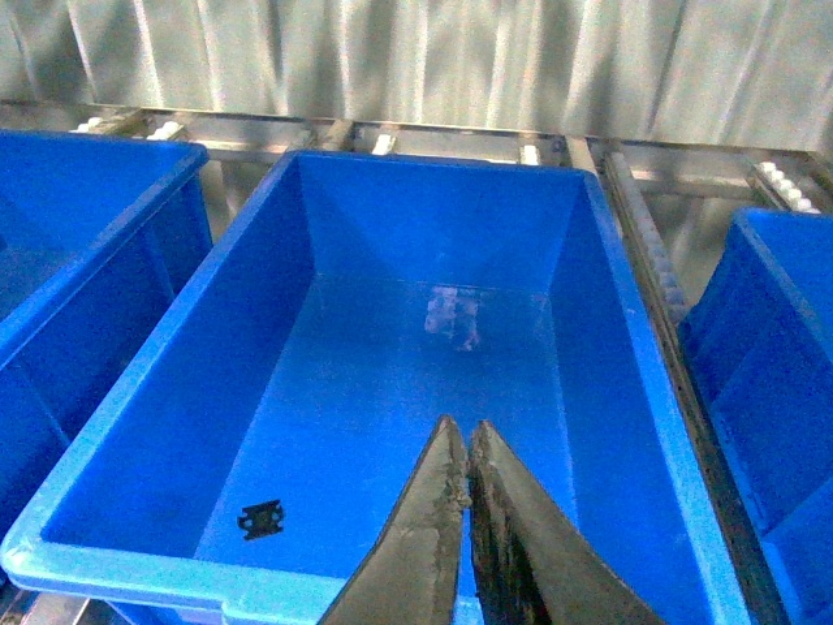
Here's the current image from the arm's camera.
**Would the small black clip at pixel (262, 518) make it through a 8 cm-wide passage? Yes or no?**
yes

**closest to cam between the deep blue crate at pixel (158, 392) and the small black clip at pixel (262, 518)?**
That would be the deep blue crate.

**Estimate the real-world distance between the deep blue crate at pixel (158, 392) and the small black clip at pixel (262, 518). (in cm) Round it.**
approx 15 cm

